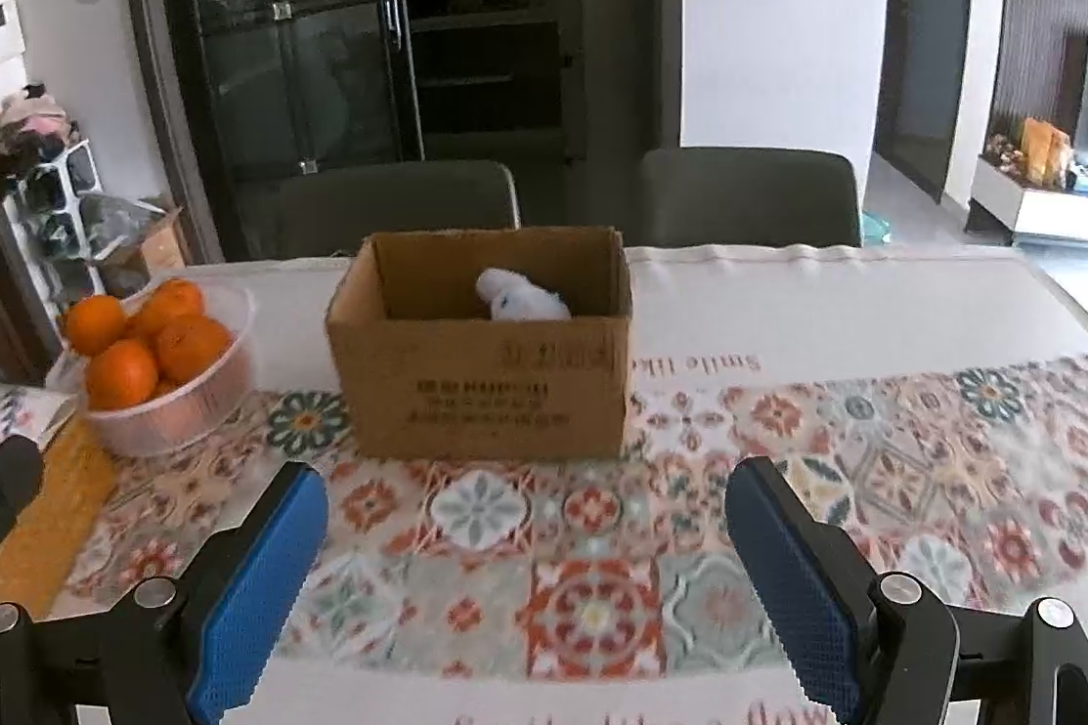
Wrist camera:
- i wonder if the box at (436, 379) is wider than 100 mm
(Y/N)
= Y
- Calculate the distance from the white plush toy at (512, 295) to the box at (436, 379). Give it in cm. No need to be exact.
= 11
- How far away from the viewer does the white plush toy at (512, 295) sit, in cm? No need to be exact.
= 52
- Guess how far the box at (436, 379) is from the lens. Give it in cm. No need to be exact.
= 46
